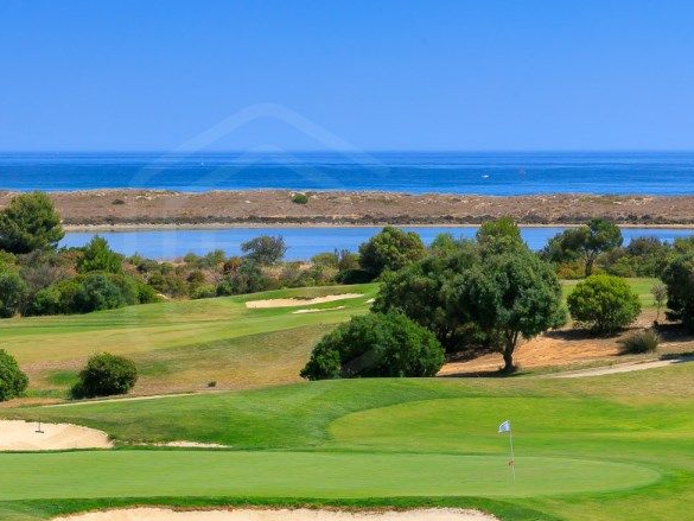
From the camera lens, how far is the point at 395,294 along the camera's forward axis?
49270 mm

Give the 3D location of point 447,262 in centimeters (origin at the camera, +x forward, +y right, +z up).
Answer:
(4874, 402, -10)

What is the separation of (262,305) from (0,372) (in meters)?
23.8

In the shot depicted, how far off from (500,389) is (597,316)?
13.3 metres

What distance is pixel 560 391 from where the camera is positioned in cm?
3869

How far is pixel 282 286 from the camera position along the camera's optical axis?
75717 mm

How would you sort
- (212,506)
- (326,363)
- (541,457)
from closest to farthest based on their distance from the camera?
1. (212,506)
2. (541,457)
3. (326,363)

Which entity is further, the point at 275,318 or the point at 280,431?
the point at 275,318

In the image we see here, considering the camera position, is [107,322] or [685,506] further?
[107,322]

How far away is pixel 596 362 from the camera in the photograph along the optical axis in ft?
152

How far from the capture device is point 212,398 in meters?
35.1

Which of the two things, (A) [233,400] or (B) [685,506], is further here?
(A) [233,400]

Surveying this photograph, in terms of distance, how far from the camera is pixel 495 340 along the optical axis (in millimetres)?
46983

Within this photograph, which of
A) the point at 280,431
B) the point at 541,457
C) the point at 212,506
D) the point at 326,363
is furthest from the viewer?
the point at 326,363

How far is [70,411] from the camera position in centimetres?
3358

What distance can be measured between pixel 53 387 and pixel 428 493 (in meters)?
24.9

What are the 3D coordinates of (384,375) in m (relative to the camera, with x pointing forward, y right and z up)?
(42.63, 1.32, -4.04)

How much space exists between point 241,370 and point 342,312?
36.0ft

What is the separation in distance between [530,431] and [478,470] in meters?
9.80

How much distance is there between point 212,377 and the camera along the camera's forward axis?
45.2 meters

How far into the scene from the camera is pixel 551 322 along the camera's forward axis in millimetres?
45506

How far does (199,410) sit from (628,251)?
5088 cm

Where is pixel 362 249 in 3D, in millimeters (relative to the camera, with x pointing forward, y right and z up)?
(74406, 927, 653)
